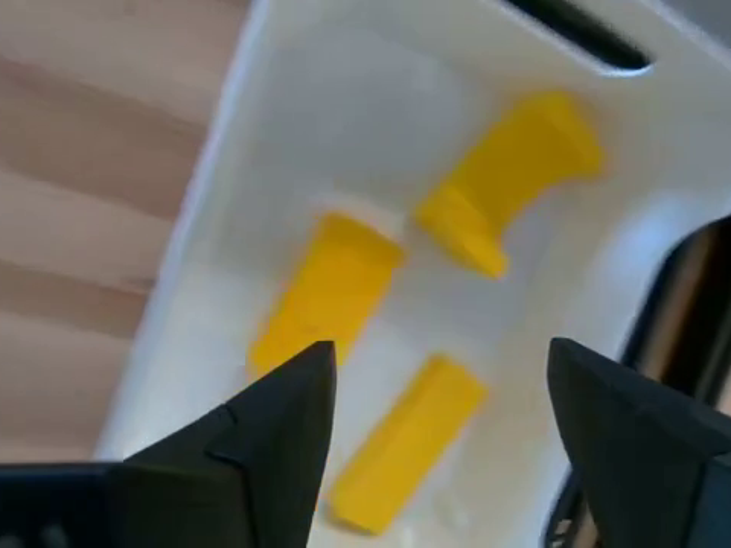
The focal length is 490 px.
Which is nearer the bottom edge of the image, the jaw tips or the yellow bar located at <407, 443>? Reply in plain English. The yellow bar located at <407, 443> is closer to the bottom edge than the jaw tips.
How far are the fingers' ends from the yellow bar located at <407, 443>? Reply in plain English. Around 0.104 m, I'd say.
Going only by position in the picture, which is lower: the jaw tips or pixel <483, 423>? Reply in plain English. Pixel <483, 423> is lower in the picture.
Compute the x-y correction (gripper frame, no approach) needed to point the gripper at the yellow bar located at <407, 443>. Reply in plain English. The gripper should go 0.007 m left and 0.079 m down.
